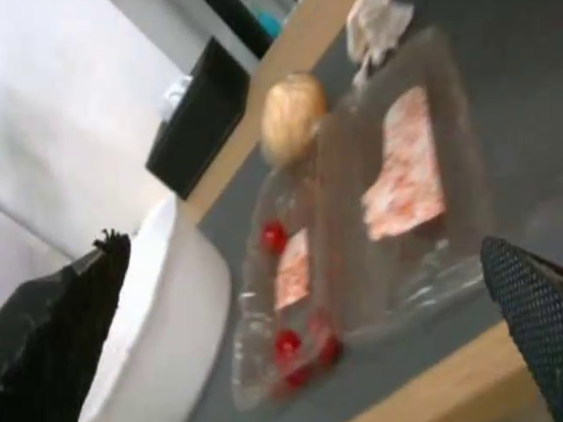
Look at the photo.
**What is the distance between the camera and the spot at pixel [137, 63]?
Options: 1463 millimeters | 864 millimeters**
864 millimeters

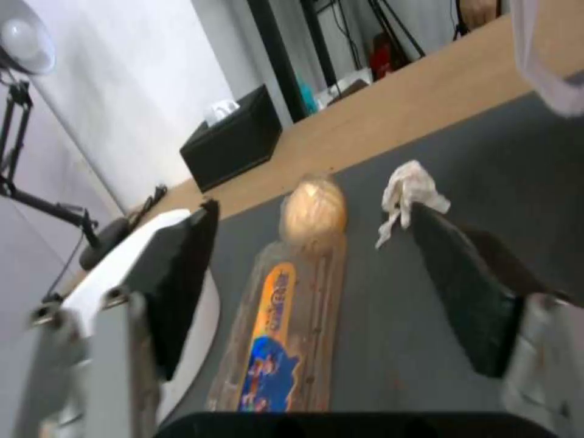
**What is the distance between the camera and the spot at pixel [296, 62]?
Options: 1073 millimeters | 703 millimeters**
1073 millimeters

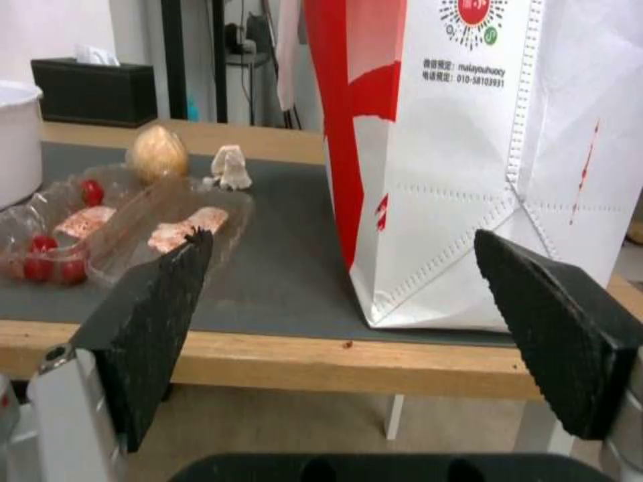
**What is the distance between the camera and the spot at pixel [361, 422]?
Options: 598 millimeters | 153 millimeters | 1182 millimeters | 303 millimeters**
1182 millimeters

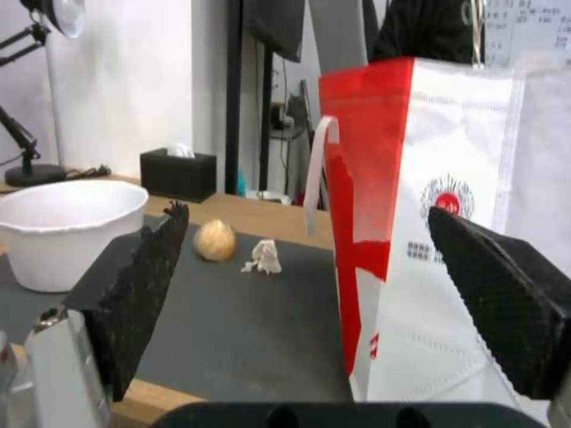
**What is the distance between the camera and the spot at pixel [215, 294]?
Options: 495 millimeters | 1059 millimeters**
495 millimeters

